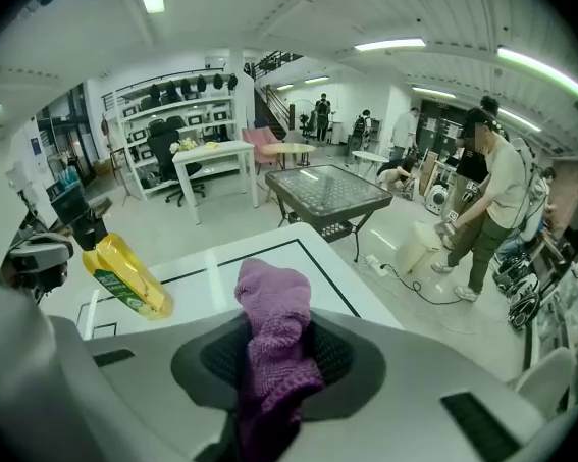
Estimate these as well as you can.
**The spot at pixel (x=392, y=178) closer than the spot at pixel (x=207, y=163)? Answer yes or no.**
Yes.

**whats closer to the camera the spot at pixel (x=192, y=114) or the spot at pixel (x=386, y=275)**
The spot at pixel (x=386, y=275).

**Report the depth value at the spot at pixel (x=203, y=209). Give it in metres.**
Approximately 1.95m.

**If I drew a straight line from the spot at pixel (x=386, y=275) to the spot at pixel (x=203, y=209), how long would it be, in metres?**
Approximately 2.28m.

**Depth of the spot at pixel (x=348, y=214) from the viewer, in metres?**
Approximately 0.71m.

